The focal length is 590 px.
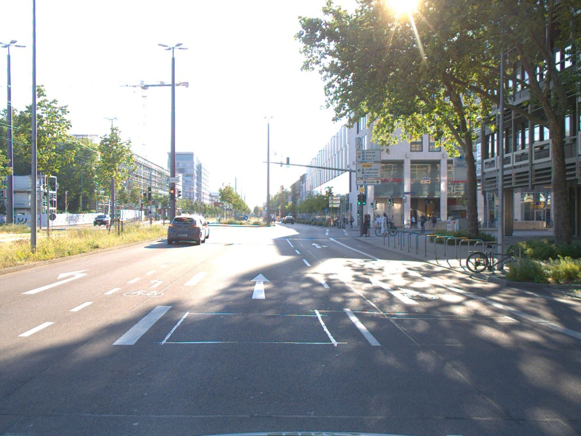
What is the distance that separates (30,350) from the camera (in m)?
6.76

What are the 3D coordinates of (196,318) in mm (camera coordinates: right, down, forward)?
(-1444, 1468, 8984)

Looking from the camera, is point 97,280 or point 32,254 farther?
point 32,254

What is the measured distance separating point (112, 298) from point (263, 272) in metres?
6.12

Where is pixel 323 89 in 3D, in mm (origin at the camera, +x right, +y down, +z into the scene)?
(1393, -5207, 24993)

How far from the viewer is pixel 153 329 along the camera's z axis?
26.3ft

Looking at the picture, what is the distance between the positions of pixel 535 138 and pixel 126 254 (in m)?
26.7

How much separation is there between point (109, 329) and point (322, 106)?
19.1 metres

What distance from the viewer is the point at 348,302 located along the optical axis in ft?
35.8

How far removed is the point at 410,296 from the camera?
486 inches

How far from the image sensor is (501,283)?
51.9 feet

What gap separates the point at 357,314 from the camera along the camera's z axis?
9648 mm

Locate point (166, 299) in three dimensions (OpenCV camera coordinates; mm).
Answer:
(-2300, 1447, 10861)

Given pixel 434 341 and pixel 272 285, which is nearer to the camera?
pixel 434 341

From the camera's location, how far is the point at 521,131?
38.4 metres

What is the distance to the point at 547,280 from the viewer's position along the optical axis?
15.2 metres

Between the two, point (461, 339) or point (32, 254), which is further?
point (32, 254)

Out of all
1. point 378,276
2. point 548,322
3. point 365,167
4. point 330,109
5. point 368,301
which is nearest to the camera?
point 548,322

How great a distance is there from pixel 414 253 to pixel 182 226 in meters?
11.6

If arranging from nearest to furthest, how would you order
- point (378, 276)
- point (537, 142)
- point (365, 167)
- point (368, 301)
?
point (368, 301) < point (378, 276) < point (537, 142) < point (365, 167)

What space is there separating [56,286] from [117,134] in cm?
2085

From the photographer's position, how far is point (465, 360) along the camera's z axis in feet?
21.7

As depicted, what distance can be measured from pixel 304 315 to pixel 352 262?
12349 mm
